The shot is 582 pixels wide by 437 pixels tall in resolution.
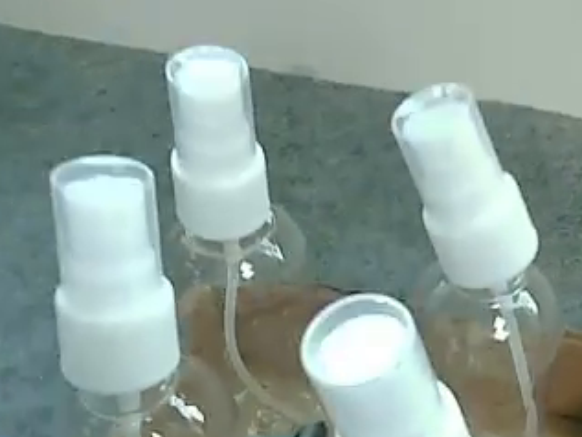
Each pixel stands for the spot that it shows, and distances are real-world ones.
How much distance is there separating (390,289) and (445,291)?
4.83 inches

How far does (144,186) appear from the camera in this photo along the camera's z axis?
0.157 m

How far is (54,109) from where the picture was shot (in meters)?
0.421

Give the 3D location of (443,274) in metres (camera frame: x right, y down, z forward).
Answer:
(0.037, 0.013, 0.199)

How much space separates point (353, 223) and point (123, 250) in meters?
0.200

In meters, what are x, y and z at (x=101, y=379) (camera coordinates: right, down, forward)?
(-0.036, 0.031, 0.164)

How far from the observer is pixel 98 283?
157 millimetres

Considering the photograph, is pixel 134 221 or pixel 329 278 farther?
pixel 329 278

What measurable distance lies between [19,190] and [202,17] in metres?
0.124

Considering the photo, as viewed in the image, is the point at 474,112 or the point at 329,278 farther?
the point at 329,278

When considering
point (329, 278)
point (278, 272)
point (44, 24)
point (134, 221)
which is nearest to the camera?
point (134, 221)

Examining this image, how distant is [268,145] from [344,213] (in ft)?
0.191

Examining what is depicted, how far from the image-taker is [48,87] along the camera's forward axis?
43.5 cm

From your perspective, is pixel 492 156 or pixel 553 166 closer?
pixel 492 156

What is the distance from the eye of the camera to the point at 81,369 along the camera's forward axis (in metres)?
0.164

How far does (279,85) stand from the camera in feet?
1.392

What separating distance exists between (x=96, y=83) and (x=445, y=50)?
0.566 ft

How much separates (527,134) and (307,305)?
174mm

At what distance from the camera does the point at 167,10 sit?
0.436 metres

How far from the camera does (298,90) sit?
419 millimetres

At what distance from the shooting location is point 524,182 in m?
0.356

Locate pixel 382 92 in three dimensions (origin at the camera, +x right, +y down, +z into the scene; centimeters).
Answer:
(4.5, -6.2, 41.2)

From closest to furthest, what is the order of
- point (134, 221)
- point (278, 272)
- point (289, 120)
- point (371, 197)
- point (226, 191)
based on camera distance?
point (134, 221)
point (226, 191)
point (278, 272)
point (371, 197)
point (289, 120)
